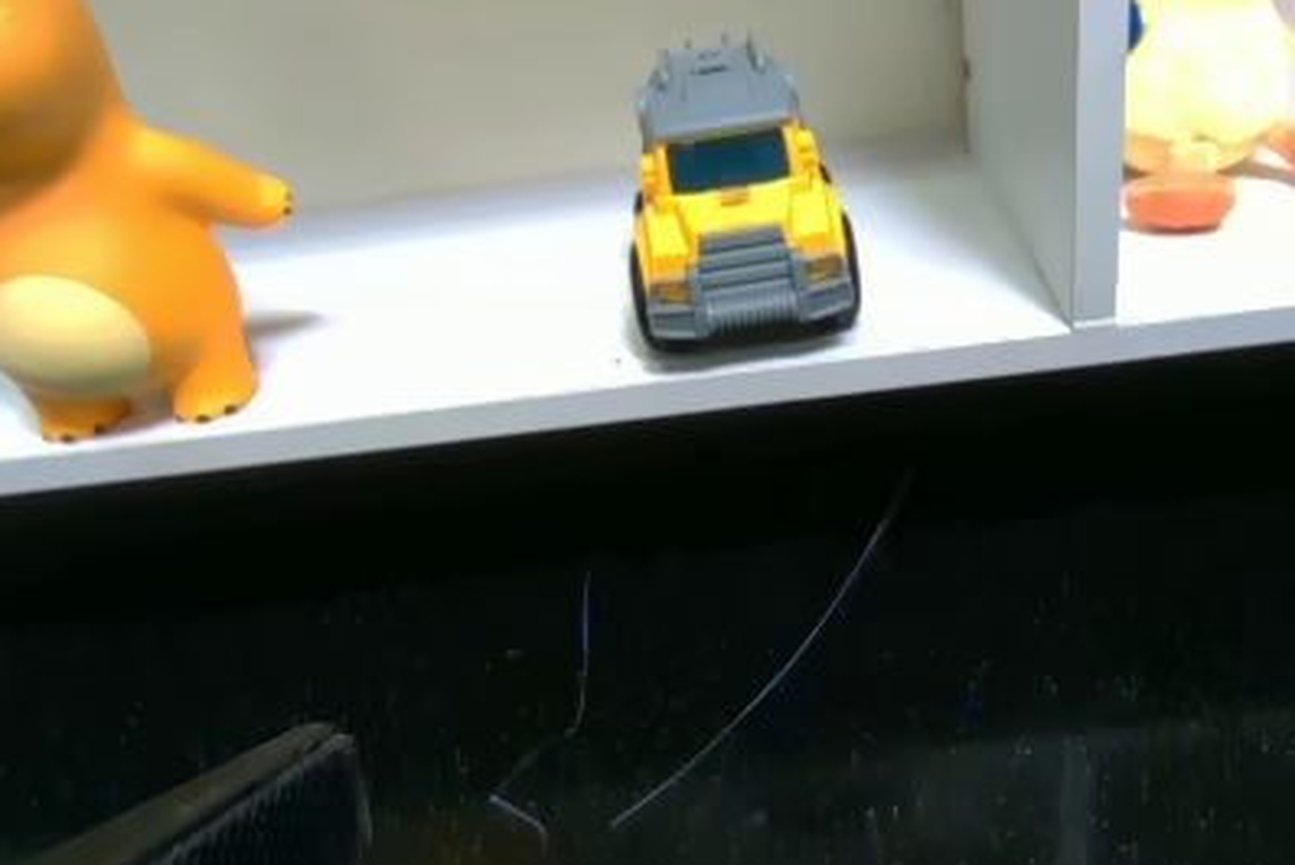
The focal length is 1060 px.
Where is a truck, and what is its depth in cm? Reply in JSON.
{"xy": [735, 233], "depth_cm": 27.9}
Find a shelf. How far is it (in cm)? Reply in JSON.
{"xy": [438, 334], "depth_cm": 33.5}
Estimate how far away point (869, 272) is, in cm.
33.1
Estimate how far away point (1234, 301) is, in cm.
28.1
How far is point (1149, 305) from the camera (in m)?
0.286
